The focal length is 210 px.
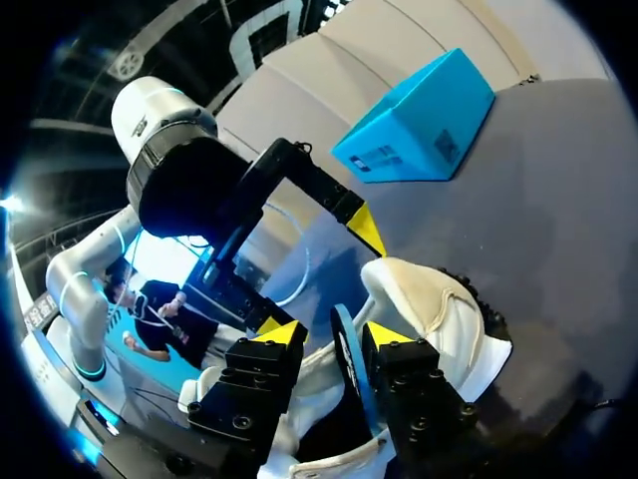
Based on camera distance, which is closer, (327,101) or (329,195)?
(329,195)

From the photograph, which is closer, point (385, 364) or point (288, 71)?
point (385, 364)

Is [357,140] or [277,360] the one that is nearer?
[277,360]

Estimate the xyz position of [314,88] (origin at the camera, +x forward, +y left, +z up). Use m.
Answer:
(1.368, 0.156, 1.289)

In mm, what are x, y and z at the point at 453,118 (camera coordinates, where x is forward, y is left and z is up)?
(257, -196, 209)

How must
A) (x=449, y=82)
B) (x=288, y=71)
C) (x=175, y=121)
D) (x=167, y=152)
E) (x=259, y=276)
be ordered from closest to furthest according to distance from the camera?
(x=167, y=152) < (x=175, y=121) < (x=449, y=82) < (x=288, y=71) < (x=259, y=276)

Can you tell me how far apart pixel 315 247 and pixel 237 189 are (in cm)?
49.0

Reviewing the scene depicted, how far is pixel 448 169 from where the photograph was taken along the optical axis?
0.278 meters

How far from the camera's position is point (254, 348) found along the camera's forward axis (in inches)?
3.19

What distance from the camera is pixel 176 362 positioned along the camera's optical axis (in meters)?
1.502

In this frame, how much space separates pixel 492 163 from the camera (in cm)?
21.7

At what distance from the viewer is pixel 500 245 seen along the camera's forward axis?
0.159 metres

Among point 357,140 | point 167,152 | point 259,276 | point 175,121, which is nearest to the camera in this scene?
point 167,152

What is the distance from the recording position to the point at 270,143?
5.142 feet

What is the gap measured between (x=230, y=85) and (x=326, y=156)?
4.073 metres

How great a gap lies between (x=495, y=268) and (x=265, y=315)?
20.4 centimetres

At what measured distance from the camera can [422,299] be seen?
3.45 inches

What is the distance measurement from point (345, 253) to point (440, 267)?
23.8cm

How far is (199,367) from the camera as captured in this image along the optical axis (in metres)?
1.015

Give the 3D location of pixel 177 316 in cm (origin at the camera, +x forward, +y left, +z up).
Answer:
(102.6, 100.5, -46.1)

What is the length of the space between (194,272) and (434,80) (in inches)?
75.27

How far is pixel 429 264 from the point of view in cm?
23.1

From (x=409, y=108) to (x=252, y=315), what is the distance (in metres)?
0.312
